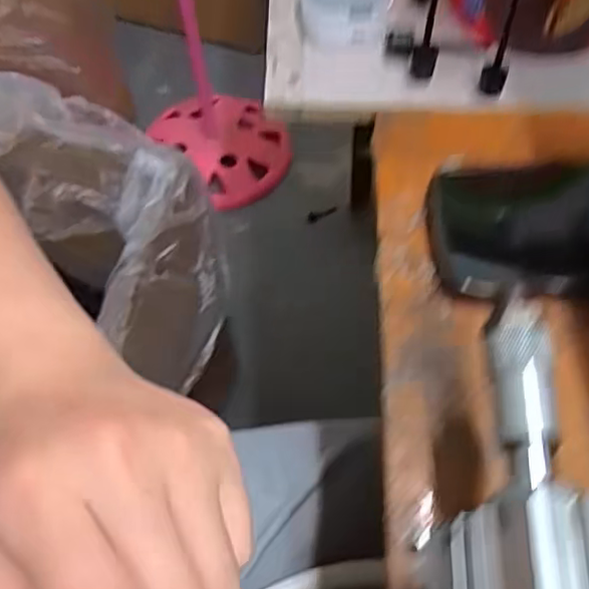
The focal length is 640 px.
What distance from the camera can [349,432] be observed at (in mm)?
461

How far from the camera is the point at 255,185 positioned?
133.6 centimetres

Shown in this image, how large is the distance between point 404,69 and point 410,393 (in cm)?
21.7

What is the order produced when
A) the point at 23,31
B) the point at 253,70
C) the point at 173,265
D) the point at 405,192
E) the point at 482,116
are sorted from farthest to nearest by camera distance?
the point at 253,70 > the point at 23,31 > the point at 173,265 > the point at 482,116 > the point at 405,192

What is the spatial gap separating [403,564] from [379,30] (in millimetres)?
316

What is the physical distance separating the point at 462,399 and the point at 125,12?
1678mm

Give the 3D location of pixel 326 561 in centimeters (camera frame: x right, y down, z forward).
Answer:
(2.2, 18.3, 41.0)

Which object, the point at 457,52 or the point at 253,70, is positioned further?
the point at 253,70

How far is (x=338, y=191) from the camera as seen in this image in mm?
1301

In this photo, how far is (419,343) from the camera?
302 mm

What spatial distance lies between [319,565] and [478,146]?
280 mm

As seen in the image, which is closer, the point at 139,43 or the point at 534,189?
the point at 534,189

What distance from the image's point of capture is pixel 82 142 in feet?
2.42

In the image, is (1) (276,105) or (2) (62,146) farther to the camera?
(2) (62,146)

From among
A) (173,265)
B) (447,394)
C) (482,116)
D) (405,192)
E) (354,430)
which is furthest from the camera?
(173,265)

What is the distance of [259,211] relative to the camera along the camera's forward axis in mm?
1325

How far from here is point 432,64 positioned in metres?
0.40

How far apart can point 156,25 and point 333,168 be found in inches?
27.49

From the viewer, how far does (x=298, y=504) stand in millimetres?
418

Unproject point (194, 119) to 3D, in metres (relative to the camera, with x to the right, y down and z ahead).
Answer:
(-0.199, -0.340, 1.403)

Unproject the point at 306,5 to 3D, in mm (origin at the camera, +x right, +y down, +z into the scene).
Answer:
(9, -166, 419)

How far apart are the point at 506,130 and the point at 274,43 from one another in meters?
0.15

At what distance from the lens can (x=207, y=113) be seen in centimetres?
142.1
